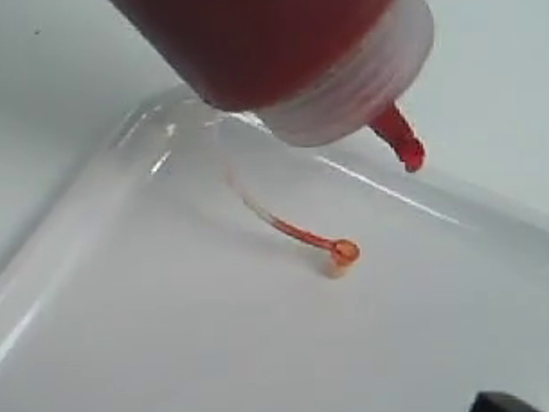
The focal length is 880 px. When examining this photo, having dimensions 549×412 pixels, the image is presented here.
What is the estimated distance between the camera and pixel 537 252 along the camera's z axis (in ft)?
1.024

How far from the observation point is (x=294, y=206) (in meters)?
0.319

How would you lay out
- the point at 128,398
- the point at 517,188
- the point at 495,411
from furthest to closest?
1. the point at 517,188
2. the point at 128,398
3. the point at 495,411

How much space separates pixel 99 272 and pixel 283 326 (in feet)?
0.214

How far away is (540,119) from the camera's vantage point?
0.349m

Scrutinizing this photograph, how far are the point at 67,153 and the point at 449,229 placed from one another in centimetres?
14.0

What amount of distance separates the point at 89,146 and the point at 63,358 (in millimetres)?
89

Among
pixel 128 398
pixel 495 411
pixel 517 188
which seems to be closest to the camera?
pixel 495 411

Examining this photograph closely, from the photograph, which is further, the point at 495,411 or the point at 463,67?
the point at 463,67

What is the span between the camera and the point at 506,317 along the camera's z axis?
0.297 meters

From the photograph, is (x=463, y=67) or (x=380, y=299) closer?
(x=380, y=299)

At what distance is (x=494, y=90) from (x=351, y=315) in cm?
11.7

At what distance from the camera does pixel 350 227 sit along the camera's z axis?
315 millimetres

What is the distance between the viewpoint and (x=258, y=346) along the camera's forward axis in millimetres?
285

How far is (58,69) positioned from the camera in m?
0.351

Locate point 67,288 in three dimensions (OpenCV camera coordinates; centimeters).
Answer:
(-7.0, 2.8, 29.3)

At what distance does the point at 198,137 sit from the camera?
33.4 centimetres

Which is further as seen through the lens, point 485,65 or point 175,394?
point 485,65

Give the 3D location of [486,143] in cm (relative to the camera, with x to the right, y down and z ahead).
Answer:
(7.7, -2.3, 34.1)

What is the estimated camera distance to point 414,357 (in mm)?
286

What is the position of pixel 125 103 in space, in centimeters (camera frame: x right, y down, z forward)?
(-5.8, -4.0, 34.2)

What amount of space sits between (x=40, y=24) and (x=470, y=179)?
18.3 centimetres

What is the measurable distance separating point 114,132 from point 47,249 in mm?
56
